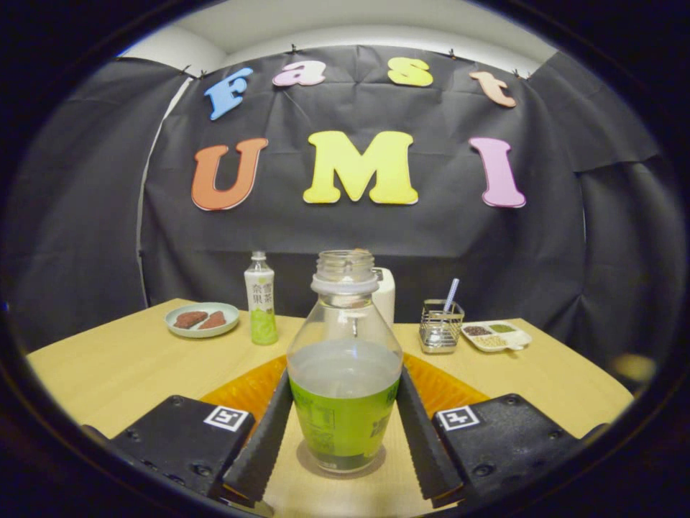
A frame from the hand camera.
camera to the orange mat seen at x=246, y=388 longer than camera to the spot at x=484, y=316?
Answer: No.
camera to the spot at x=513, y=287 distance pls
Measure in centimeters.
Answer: 59.7 cm.
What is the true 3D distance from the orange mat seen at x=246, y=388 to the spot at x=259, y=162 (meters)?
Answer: 0.765 m.
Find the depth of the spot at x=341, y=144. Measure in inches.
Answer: 25.4 in.
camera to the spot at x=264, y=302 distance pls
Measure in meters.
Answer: 0.443 m.
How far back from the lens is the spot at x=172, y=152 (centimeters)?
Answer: 68.0 cm.
